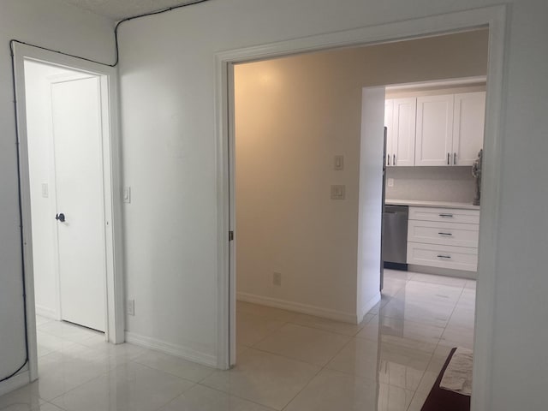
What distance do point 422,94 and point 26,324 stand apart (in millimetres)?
5093

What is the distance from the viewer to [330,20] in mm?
2258

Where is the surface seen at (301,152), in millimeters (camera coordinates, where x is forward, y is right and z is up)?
(3742, 253, 479)

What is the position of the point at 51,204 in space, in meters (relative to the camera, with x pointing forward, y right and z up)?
(3.57, -1.93, 0.01)

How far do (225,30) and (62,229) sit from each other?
7.19 ft

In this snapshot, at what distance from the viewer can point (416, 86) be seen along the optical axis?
5410 mm

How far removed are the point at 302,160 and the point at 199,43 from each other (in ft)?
4.72

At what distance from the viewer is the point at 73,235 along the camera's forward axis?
3.42 m

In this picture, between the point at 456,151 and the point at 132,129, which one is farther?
the point at 456,151

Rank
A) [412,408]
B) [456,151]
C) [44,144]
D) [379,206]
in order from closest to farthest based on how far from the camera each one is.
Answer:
[412,408]
[44,144]
[379,206]
[456,151]

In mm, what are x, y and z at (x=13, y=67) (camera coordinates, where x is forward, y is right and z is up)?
(2441, -1548, 821)

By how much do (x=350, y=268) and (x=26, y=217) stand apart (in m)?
2.51

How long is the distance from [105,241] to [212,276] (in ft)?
3.19

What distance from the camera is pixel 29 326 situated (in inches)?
102

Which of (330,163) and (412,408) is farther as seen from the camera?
(330,163)

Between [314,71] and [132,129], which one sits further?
[314,71]

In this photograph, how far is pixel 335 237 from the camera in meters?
3.66

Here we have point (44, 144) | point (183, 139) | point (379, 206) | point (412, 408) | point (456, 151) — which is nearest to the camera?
point (412, 408)

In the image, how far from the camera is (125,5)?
2.73 meters

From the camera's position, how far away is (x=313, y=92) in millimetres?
3631

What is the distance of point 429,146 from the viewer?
5.41m

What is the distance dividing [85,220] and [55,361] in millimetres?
1067

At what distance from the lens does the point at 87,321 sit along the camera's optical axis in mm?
3445
